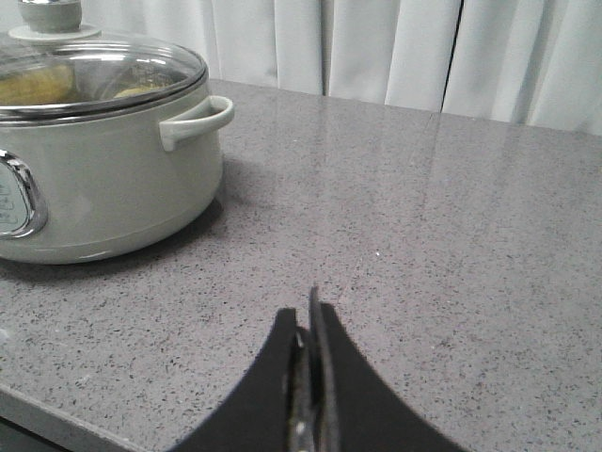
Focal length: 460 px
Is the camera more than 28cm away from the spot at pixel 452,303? Yes
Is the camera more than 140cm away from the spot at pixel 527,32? No
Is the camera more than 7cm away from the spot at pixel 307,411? Yes
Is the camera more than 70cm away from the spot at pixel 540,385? No
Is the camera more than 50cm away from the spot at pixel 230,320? No
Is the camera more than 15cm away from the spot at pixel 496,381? Yes
